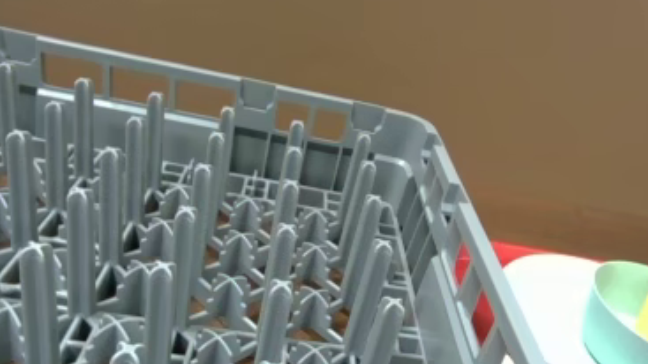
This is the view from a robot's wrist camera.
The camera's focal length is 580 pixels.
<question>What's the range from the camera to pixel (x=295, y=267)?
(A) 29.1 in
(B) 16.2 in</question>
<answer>(B) 16.2 in</answer>
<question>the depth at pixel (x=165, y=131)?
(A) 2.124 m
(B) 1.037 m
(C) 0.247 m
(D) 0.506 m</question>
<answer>(D) 0.506 m</answer>
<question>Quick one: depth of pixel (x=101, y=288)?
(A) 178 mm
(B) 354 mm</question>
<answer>(B) 354 mm</answer>
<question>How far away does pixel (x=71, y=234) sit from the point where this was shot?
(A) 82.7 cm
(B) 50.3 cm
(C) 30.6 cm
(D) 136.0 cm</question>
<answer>(C) 30.6 cm</answer>
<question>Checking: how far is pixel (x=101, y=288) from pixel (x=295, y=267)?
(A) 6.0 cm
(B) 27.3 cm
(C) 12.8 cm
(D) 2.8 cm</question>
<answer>(C) 12.8 cm</answer>
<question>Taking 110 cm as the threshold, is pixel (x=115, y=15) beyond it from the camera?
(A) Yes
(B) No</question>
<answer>(B) No</answer>
